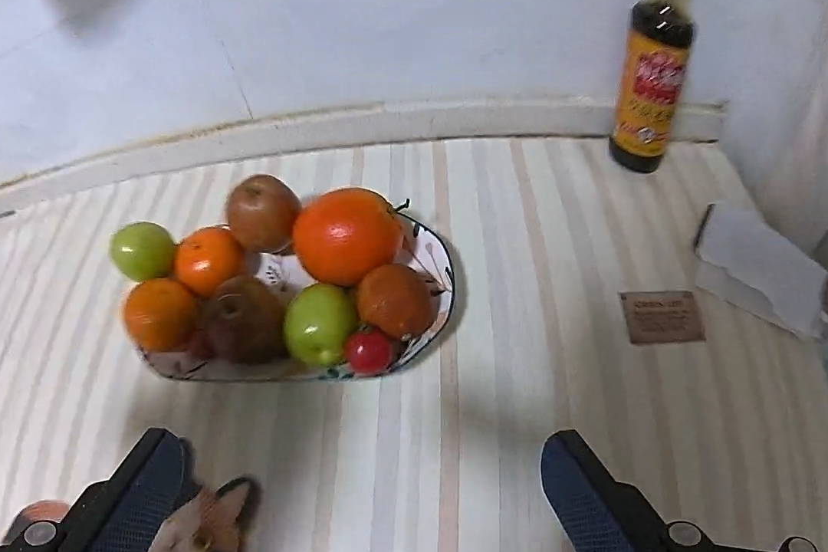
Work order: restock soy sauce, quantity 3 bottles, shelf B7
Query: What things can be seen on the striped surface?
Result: a plate of mixed fruit, a dark bottle with a yellow and red label, a small brown tag, a white paper-like item
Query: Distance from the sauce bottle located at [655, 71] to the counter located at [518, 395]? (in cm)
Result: 29.8 centimetres.
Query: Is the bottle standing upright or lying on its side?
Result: standing upright
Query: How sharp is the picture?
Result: The picture is a little soft and blurry, so fine print is hard to read.
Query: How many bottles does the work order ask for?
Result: The work order asks for 3 bottles.
